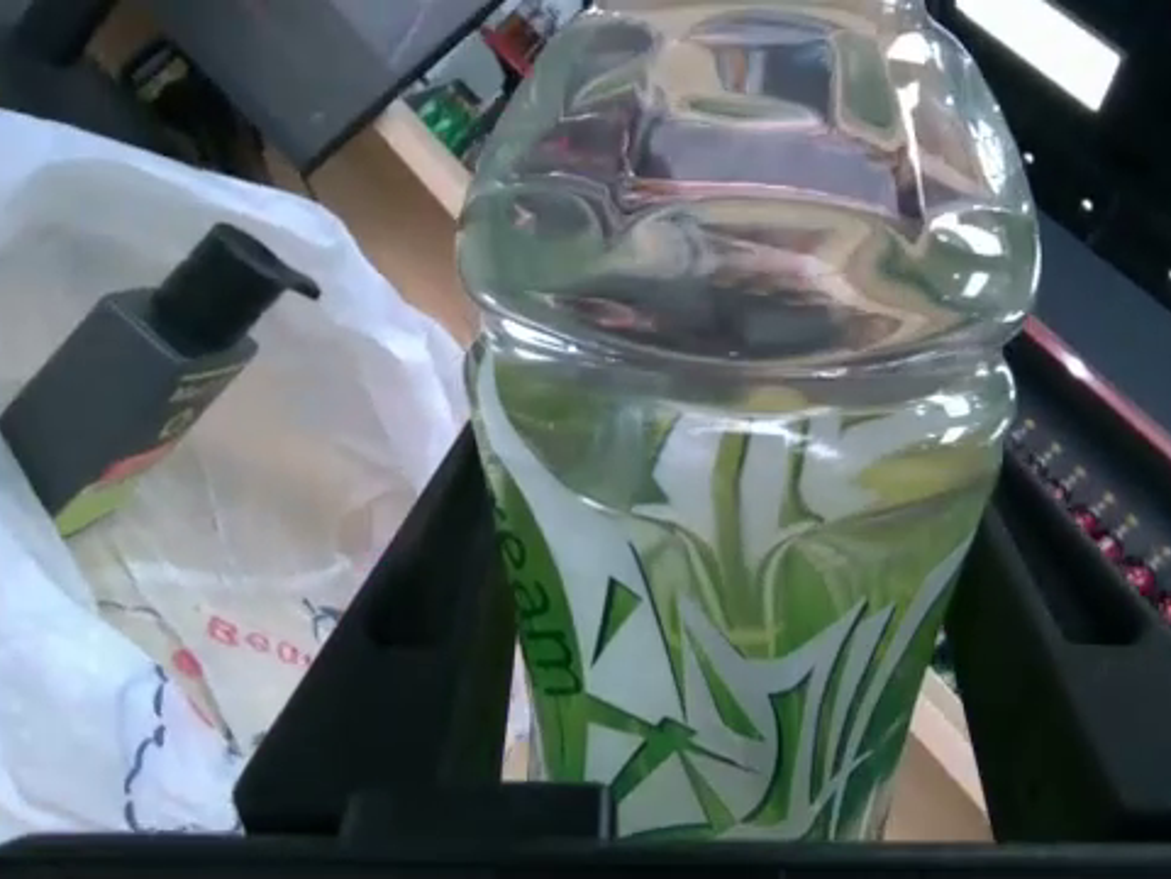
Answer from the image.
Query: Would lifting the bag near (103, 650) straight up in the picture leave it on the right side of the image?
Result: no
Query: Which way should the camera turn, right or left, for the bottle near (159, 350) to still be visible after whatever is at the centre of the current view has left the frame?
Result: left
